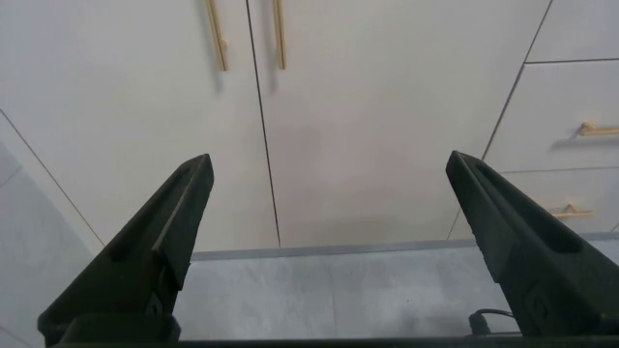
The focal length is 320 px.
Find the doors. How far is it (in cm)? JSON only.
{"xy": [388, 115], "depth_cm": 51.2}
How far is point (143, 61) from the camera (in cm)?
43.3
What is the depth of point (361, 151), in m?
0.560
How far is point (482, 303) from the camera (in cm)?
74.8
